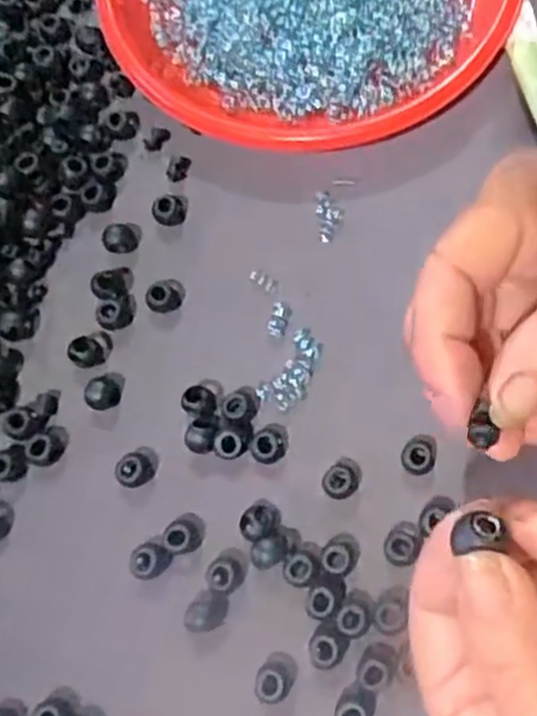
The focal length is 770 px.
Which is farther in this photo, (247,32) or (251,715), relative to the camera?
(247,32)

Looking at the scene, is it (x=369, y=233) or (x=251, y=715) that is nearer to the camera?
(x=251, y=715)

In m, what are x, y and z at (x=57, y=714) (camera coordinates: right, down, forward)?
(-0.083, 0.146, 0.355)

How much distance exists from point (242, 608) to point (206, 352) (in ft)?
0.391

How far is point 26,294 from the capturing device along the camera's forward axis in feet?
1.350

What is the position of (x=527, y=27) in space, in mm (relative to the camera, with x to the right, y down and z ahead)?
(139, -179, 384)

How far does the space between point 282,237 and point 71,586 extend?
187 millimetres

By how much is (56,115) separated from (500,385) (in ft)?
1.032

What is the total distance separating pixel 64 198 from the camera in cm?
41.5

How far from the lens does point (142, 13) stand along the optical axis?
44.2 cm

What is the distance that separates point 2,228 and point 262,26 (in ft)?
0.555

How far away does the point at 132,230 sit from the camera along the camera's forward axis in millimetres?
412

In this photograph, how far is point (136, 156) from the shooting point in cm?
42.1

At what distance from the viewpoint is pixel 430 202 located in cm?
38.5

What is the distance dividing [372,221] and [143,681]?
0.236 metres

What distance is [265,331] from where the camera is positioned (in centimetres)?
38.3

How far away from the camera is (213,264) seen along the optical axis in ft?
1.307

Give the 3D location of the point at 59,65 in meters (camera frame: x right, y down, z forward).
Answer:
(-0.109, -0.159, 0.429)

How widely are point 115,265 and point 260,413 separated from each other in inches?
4.35

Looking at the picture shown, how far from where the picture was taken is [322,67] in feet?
1.310

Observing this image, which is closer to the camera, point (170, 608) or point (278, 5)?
point (170, 608)
